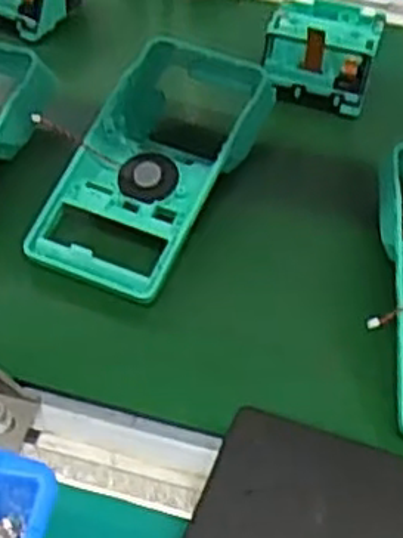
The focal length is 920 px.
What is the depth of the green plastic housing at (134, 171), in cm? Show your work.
Edge pixels: (220, 53), (81, 279)
True size: about 15.7 cm
Size in pixels = sqrt((220 - 81)^2 + (279 - 53)^2) = 265 px
Depth = focal length * true size / size in pixels = 920 * 15.7 / 265 = 54.5 cm
